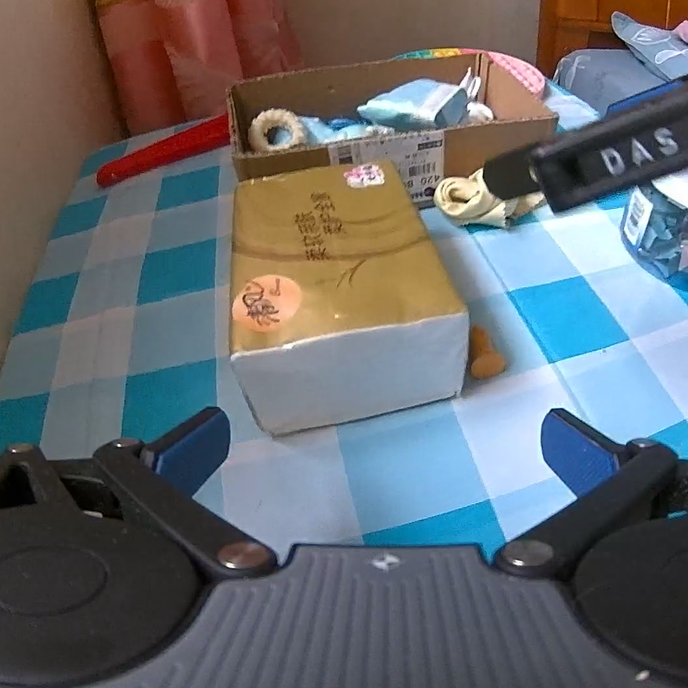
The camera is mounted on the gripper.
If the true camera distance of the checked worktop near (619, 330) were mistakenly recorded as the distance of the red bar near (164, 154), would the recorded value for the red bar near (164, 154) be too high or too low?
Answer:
Too low.
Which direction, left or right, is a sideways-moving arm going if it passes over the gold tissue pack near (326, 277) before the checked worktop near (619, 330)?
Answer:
Right.
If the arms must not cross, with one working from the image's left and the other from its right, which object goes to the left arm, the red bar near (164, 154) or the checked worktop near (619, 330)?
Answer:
The red bar.
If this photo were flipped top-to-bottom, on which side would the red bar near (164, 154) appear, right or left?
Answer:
Left.
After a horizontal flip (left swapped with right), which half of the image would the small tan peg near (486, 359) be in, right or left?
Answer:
Left.
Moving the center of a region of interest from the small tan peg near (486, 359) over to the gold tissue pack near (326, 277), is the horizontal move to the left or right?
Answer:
Left.
